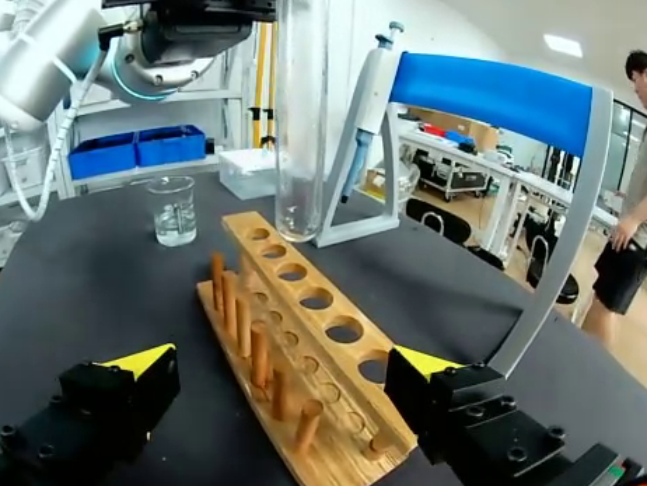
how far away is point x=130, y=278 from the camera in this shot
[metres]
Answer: Approximately 0.293 metres
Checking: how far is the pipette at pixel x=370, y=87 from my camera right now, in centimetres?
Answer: Approximately 29.5 centimetres
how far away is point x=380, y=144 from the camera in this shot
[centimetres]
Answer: Approximately 318.9 centimetres
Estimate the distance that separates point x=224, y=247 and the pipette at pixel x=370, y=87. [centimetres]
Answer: Approximately 27.1 centimetres
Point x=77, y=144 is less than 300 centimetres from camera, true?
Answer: Yep
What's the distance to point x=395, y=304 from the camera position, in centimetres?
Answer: Approximately 31.5 centimetres
